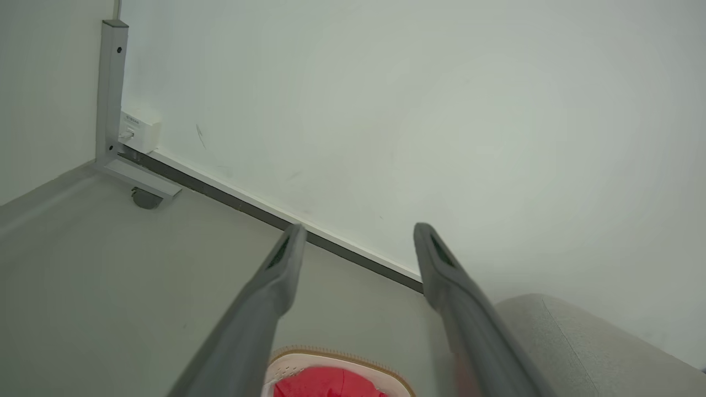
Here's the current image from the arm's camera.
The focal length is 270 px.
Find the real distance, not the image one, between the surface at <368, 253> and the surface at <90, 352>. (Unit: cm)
It's about 65.5 centimeters.
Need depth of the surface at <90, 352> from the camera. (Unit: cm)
The camera is 40.2 centimeters from the surface at <90, 352>.
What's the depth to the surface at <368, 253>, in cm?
That's 85.5 centimeters.
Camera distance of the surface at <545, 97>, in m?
The depth is 0.603 meters.
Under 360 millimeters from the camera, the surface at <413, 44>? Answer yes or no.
No
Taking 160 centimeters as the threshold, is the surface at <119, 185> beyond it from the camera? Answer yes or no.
No
